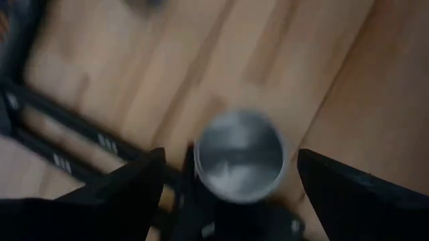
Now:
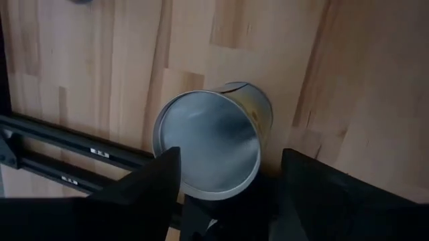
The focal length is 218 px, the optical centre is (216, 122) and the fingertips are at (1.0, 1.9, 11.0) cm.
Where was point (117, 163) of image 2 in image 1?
[117, 157]
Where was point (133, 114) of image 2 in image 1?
[152, 117]
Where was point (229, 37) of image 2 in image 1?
[258, 76]
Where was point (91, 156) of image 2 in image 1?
[92, 145]
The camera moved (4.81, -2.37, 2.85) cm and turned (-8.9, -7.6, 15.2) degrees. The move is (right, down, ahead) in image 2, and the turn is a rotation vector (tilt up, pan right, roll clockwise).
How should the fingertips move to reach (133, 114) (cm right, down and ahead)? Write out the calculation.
Same point in image 1: (152, 117)
Lens distortion: small
Without the rotation = (152, 117) rotated by (8.9, 7.6, -15.2) degrees = (178, 97)
Parallax in x = 178 - 133 = 45 px
Pixels from centre = 178 - 216 = -38 px
Depth = (focal length × move right - pixels from centre × move ahead) / parallax = (218 × 4.81 - (-38) × 2.85) / 45 = (1048.58 - (-108.3)) / 45 = 1156.88 / 45 = 25.7 cm
Right of the camera = (x - centre x) × depth / focal length = (133 - 216) × 25.7 / 218 = -9.8 cm
Down from the camera = (y - centre y) × depth / focal length = (114 - 122) × 25.7 / 218 = -0.9 cm
Offset = (right, down, depth) - fingertips = (-9.8, -0.9, 25.7) - (1.0, 1.9, 11.0) = (-10.8, -2.8, 14.7) cm
Would closing now pinch that exact spot? no
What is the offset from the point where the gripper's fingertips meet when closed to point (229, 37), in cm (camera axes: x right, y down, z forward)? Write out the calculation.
Same point in image 1: (258, 76)
Lens distortion: small
Without the rotation = (258, 76) rotated by (8.9, 7.6, -15.2) degrees = (272, 23)
Parallax in x = 272 - 229 = 43 px
Pixels from centre = 272 - 216 = 56 px
Depth = (focal length × move right - pixels from centre × move ahead) / parallax = (218 × 4.81 - 56 × 2.85) / 43 = (1048.58 - 159.6) / 43 = 888.98 / 43 = 20.7 cm
Right of the camera = (x - centre x) × depth / focal length = (229 - 216) × 20.7 / 218 = 1.2 cm
Down from the camera = (y - centre y) × depth / focal length = (37 - 122) × 20.7 / 218 = -8.1 cm
Offset = (right, down, depth) - fingertips = (1.2, -8.1, 20.7) - (1.0, 1.9, 11.0) = (0.2, -10.0, 9.7) cm
Would closing now pinch that exact spot? no
